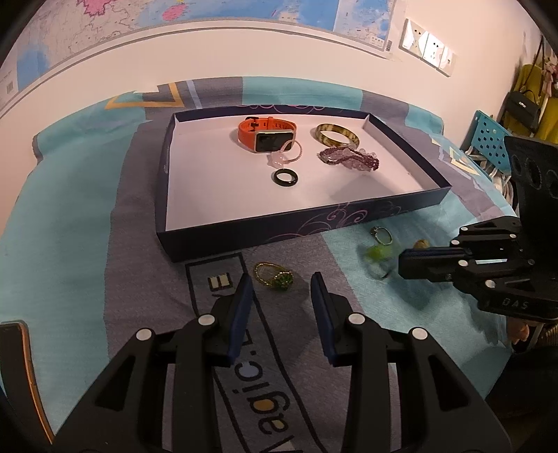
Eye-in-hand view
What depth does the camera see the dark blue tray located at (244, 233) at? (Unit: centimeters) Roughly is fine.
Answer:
13
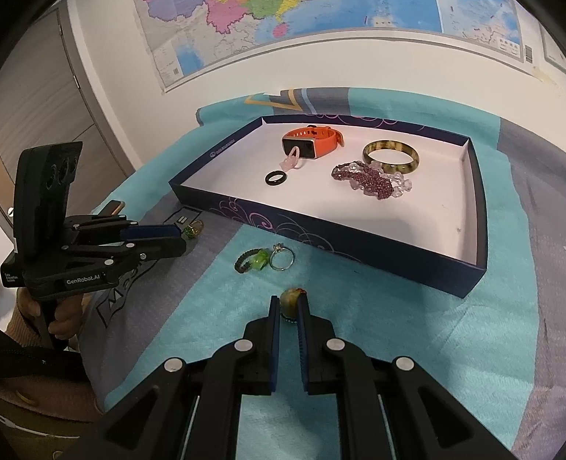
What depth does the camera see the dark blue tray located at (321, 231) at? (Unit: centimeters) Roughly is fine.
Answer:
14
